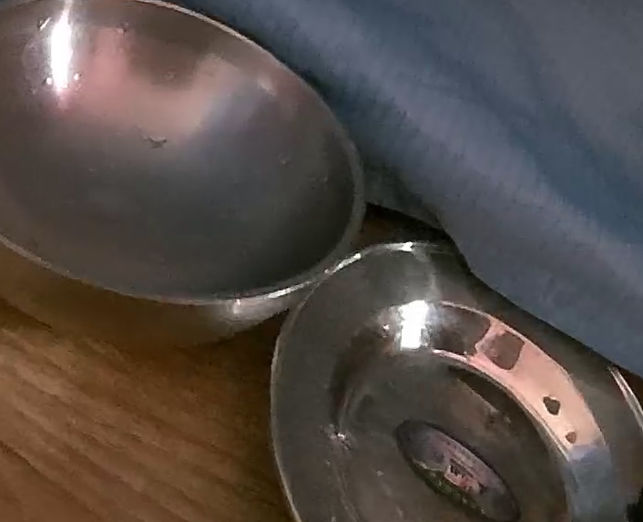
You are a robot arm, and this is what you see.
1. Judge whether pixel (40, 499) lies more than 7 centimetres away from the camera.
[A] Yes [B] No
[A] Yes
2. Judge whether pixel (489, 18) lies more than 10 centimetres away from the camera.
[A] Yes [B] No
[A] Yes
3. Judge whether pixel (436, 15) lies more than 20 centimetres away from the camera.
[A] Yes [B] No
[A] Yes
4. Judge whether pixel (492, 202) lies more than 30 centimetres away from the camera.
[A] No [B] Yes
[A] No
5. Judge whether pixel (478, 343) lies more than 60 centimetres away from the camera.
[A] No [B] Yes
[A] No
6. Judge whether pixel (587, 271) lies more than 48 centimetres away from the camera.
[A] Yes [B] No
[B] No
